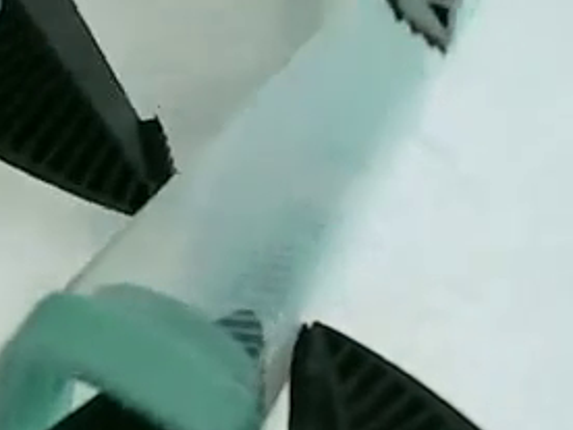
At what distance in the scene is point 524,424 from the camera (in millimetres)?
398

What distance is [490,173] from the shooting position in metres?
0.36

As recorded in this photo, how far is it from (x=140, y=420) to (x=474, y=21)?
26.8cm

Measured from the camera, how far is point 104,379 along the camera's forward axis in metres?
0.11

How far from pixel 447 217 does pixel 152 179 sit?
0.23 m

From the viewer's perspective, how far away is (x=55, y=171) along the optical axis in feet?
0.47

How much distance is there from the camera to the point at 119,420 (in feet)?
0.36

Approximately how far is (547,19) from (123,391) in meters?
0.29

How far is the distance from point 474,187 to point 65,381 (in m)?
0.27

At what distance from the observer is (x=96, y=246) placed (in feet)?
0.99

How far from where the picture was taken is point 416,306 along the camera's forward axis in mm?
361

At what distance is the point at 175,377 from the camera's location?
0.12 m

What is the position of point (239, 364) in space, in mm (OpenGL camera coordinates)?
(-6, -20, -123)

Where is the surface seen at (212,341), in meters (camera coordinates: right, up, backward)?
(-0.010, -0.017, -0.123)

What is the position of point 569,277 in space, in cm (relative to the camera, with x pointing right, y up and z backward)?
(11.9, -2.6, -39.2)

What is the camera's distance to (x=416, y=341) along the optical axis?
1.196 ft

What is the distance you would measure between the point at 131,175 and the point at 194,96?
0.16 m

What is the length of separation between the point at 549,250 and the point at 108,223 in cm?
18.5
